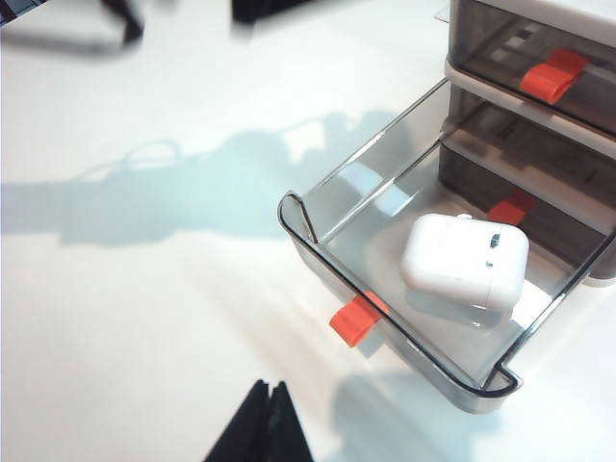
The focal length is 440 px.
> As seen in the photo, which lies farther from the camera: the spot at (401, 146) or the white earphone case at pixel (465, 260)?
the spot at (401, 146)
